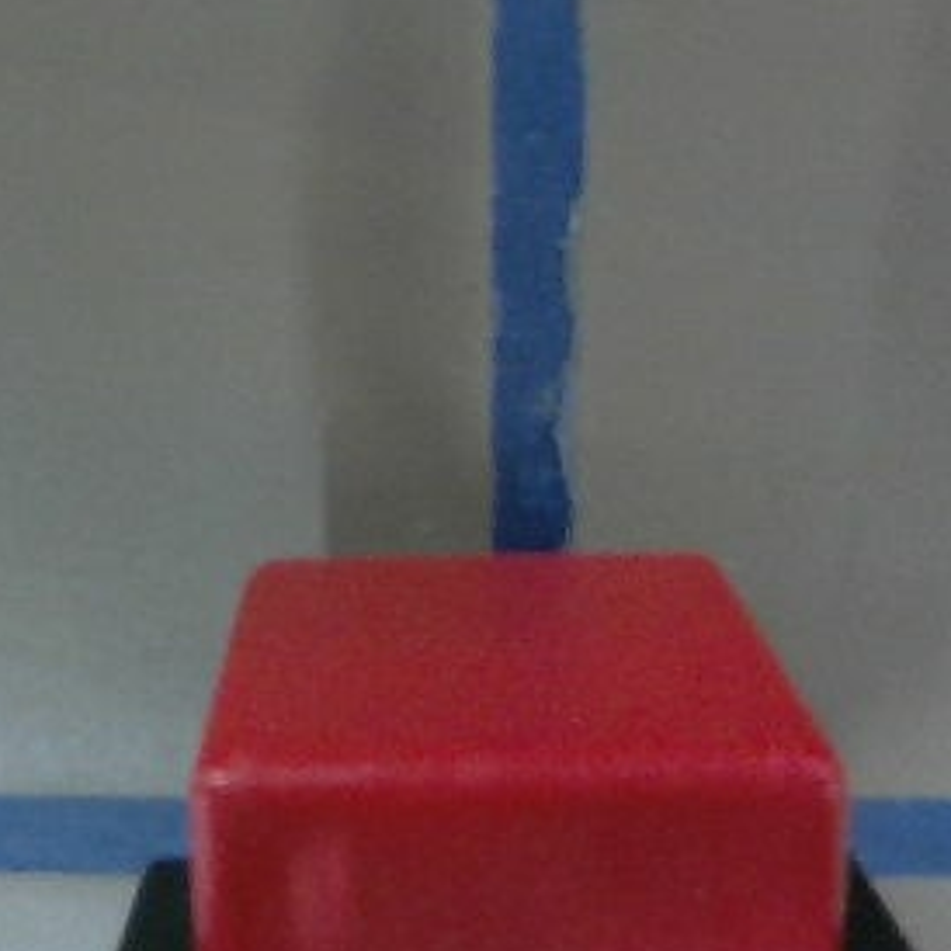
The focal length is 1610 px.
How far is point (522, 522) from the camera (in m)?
0.184
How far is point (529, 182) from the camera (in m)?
0.176
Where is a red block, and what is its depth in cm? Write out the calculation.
Pixel: (518, 803)
Edges: (196, 874), (841, 874)
Apparent size = 841 - 196 = 645 px
Physical size ≈ 5.1 cm
Depth = focal length × physical size / apparent size = 1610 × 5.1 / 645 = 12.7 cm
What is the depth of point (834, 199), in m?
0.174
